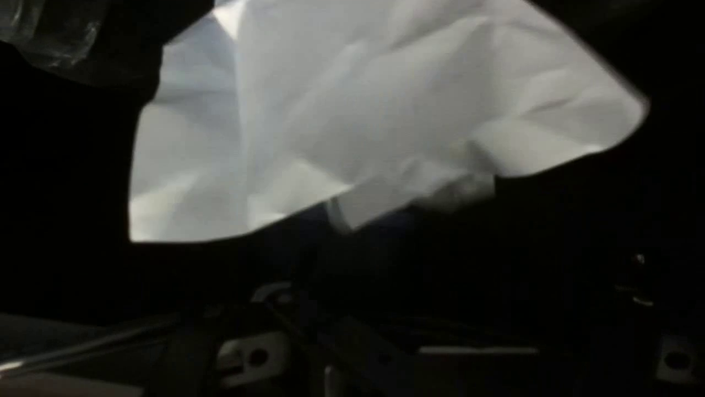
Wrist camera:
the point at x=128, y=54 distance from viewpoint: 13.5 inches
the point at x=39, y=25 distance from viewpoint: 10.9 inches
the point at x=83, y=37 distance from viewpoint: 12.0 inches
